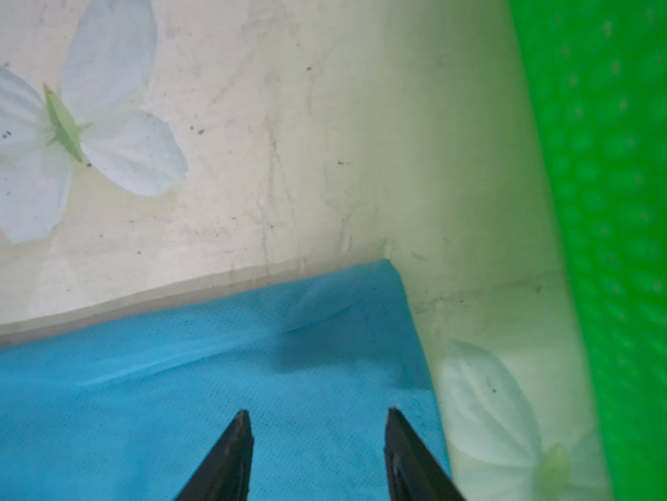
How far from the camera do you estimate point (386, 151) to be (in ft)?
0.361

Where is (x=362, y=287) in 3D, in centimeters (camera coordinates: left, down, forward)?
(-1.1, 1.4, 10.8)

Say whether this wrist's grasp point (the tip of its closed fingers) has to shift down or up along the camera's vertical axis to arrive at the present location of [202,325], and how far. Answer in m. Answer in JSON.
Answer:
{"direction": "up", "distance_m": 0.027}

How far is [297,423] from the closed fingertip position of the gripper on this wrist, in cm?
2.9

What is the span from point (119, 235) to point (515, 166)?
15.9 cm

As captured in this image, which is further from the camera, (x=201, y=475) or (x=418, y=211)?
(x=418, y=211)

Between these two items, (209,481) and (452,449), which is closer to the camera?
(209,481)

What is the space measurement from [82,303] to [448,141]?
0.162 metres

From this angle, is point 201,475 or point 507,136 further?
point 507,136

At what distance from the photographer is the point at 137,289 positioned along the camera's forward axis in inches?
4.46

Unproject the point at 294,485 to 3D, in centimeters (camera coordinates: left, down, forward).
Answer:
(1.7, 9.5, 11.6)

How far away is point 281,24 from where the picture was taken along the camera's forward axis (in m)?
0.109

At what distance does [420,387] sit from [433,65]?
4.52 inches

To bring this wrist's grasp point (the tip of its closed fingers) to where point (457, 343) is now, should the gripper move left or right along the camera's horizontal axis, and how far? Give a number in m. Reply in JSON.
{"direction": "right", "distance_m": 0.055}

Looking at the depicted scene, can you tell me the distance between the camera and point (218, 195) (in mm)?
111

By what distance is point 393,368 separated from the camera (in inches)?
4.38

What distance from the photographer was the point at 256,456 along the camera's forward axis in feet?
0.378

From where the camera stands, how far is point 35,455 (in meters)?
0.114

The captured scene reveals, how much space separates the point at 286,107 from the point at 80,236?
0.326ft

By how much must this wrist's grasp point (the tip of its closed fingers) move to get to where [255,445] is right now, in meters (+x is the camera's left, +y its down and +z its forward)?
(0.027, 0.023, 0.024)

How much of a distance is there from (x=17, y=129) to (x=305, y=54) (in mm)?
122

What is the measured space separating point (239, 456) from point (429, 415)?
0.249 ft

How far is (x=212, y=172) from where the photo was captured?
11.1 centimetres

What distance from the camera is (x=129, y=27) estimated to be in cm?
10.9

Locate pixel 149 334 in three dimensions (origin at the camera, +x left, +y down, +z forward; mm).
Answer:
(74, 31, 107)
